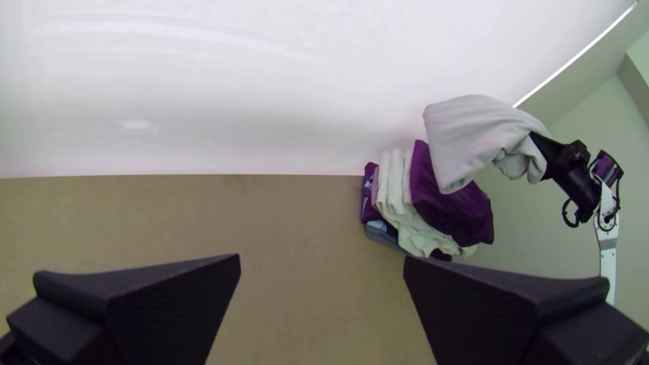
[request] Which one is closer to the lens, the spot at pixel (x=338, y=270) or the t-shirt at (x=472, y=135), in this image? Reply in plain English.
[reply] In this photo, of the spot at pixel (x=338, y=270) and the t-shirt at (x=472, y=135), the one closer to the camera is the t-shirt at (x=472, y=135).
[request] Depth to the spot at pixel (x=397, y=112), please. Reply in plain English.
[reply] The estimated depth of the spot at pixel (x=397, y=112) from the camera is 642 millimetres.
[request] Checking: how far is the spot at pixel (x=168, y=111) from my camera right now? Reply in plain English.
[reply] The estimated depth of the spot at pixel (x=168, y=111) from the camera is 392 millimetres.
